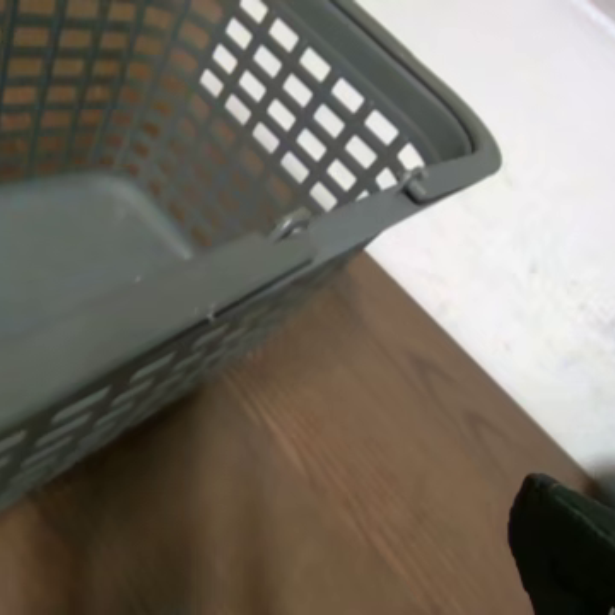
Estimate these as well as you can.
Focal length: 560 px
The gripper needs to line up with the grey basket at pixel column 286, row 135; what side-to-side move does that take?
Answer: 3.3 cm to the right
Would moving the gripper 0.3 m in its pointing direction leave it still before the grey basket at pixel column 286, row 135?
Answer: Yes
